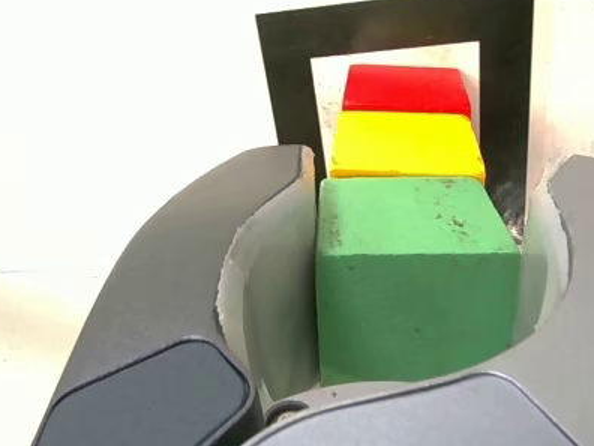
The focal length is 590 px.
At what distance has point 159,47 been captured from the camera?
224 mm

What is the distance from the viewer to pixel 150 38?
223 mm

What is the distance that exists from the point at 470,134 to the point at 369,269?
7.4 centimetres

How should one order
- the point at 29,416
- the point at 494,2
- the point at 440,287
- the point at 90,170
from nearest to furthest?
the point at 440,287 < the point at 494,2 < the point at 90,170 < the point at 29,416

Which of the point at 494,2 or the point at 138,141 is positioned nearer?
the point at 494,2

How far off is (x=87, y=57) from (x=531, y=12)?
167 millimetres

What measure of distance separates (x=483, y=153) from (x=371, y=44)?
62mm

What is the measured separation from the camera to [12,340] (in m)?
0.326

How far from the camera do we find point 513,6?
19.8cm

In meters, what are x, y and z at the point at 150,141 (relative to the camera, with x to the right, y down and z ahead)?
(-0.062, -0.034, 0.247)

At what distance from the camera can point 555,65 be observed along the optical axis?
0.206 m

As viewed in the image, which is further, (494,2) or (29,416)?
(29,416)

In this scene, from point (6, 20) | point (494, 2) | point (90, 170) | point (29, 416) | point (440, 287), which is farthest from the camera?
point (29, 416)

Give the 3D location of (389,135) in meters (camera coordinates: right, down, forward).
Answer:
(0.026, -0.025, 0.166)

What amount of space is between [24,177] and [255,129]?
11.2cm

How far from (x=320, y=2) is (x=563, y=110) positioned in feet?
0.322

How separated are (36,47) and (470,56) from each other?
168 millimetres

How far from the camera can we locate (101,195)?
0.266 m

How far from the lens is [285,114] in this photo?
23.2 cm

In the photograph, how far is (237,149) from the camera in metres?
0.243

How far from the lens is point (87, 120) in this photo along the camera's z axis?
246 mm

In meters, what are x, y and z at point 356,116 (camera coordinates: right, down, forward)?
(0.018, -0.033, 0.178)

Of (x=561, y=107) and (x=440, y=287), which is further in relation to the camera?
(x=561, y=107)
